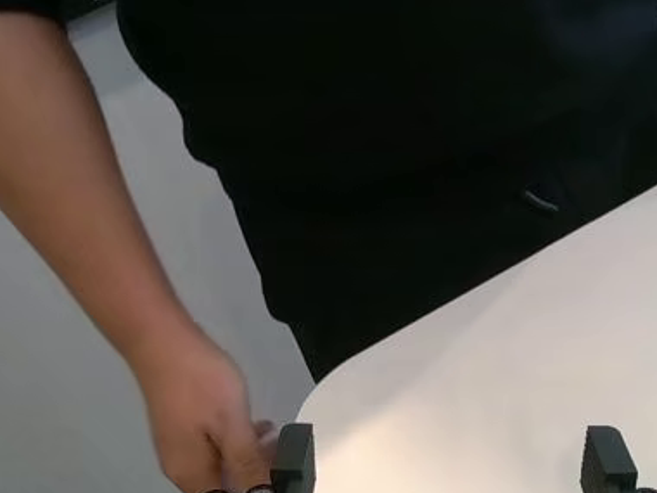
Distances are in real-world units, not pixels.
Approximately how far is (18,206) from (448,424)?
269 millimetres

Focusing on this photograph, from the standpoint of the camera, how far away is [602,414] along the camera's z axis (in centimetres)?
27.5

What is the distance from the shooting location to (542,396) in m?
0.299

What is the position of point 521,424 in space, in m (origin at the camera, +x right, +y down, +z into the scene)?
(0.086, 0.079, 0.292)

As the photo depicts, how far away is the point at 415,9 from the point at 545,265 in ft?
0.533

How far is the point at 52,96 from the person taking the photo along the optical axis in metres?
0.401

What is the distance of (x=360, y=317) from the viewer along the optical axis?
512 millimetres

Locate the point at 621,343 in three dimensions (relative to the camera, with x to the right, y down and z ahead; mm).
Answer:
(138, 45, 304)

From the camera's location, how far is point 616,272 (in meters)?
0.350

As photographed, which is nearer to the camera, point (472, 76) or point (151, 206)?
point (472, 76)

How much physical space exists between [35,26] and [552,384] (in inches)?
13.45

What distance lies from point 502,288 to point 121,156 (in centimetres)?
95.4

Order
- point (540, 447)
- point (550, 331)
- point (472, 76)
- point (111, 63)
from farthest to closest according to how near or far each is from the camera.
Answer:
point (111, 63)
point (472, 76)
point (550, 331)
point (540, 447)

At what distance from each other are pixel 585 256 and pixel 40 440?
1265 mm

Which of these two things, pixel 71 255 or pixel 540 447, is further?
pixel 71 255

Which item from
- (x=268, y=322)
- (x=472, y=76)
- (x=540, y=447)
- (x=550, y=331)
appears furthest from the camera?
(x=268, y=322)

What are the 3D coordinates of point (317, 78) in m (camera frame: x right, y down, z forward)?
(-0.006, -0.098, 0.403)

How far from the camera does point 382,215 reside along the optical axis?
460 millimetres

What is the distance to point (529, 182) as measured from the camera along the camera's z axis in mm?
446

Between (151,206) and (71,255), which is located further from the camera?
(151,206)

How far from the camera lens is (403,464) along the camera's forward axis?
0.997 ft

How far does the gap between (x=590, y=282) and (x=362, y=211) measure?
0.165 metres

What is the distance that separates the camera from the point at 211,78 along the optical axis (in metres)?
0.419
